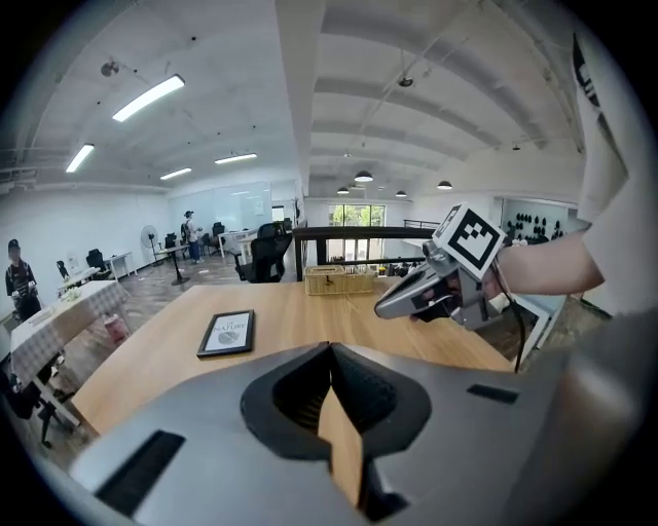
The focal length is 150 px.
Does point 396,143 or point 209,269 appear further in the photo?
point 396,143

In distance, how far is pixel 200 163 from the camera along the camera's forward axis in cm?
408.3

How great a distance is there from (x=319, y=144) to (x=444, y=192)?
5.685 m

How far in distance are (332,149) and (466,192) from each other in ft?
18.130

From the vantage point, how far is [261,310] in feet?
1.860

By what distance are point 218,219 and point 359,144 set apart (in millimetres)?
5756

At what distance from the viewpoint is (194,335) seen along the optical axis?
0.396 m

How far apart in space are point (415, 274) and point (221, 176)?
6.704 m

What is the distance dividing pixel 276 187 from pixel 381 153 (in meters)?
4.176

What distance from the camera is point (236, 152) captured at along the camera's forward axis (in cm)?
425.5

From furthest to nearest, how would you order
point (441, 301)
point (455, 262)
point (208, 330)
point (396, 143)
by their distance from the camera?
point (396, 143)
point (208, 330)
point (441, 301)
point (455, 262)

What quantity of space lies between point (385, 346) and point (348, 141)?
5810 millimetres

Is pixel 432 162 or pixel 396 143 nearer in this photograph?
pixel 396 143

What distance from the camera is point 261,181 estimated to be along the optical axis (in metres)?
4.896

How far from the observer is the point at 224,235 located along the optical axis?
462.6cm

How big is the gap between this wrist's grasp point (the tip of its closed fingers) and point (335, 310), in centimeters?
48.3

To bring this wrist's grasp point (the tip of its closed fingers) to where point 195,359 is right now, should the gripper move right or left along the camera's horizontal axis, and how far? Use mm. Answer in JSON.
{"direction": "left", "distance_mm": 375}

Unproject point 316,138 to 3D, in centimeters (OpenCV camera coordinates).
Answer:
(-39.7, -404.9, 411.2)

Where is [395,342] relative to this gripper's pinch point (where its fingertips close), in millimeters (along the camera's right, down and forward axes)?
(188, 175, 298)

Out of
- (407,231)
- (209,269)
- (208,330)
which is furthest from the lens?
(209,269)

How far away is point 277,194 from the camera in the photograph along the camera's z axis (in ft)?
17.174

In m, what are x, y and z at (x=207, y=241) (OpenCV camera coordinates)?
(-4.523, -0.869, 4.888)

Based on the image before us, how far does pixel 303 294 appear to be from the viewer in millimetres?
703

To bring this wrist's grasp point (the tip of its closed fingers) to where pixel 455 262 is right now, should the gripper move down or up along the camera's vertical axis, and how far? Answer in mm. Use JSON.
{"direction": "up", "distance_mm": 57}

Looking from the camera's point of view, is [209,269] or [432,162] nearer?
[209,269]

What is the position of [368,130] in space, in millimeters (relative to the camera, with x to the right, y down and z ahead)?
(1216, -4106, 3781)

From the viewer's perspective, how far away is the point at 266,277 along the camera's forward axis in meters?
1.835
